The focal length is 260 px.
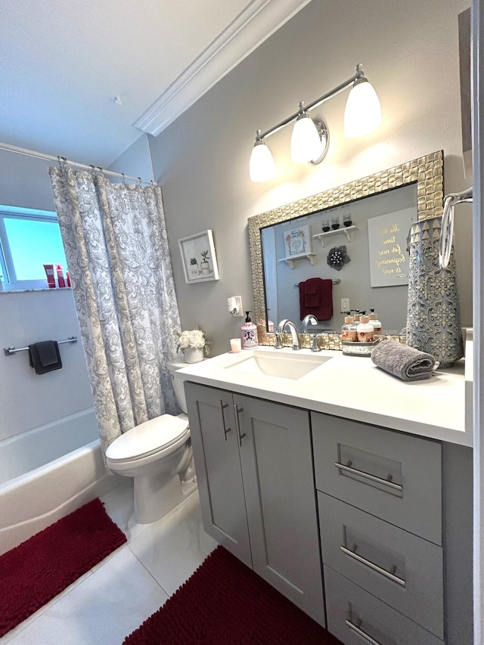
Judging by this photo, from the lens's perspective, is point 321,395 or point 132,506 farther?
point 132,506

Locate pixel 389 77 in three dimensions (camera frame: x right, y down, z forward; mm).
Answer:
(537, -889, 955)

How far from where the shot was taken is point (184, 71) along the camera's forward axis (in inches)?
57.3

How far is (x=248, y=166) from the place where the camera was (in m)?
1.42

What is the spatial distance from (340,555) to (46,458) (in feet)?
7.36

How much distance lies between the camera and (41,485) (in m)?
1.45

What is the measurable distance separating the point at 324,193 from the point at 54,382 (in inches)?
96.0

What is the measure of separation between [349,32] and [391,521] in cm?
164

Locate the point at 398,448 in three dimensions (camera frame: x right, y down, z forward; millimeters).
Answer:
(361, 290, 605)

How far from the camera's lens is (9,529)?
1.36 metres

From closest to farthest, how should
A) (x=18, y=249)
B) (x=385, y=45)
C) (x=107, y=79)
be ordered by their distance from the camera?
(x=385, y=45)
(x=107, y=79)
(x=18, y=249)

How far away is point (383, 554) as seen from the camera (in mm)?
691

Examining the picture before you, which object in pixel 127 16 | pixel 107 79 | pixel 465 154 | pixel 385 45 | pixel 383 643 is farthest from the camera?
pixel 107 79

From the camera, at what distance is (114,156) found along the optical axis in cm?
224

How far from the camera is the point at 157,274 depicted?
75.3 inches

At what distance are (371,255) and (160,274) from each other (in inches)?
55.6

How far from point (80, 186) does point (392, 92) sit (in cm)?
160

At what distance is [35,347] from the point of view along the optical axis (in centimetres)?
207

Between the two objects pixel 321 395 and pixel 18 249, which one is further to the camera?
pixel 18 249

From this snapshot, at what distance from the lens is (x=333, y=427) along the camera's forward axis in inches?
27.8

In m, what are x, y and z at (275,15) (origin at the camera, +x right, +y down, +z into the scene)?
(0.15, -1.35, 1.16)

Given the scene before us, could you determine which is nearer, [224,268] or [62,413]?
[224,268]

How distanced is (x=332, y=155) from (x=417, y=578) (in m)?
1.42
